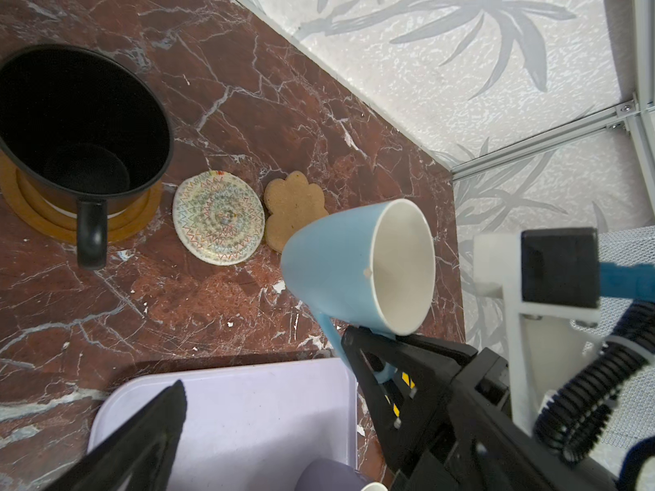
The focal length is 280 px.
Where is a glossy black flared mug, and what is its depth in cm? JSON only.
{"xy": [77, 120], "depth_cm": 21.5}
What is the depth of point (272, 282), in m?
0.358
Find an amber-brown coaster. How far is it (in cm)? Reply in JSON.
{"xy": [22, 197], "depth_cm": 21.4}
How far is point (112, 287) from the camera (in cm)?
24.9
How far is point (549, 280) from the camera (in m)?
0.118
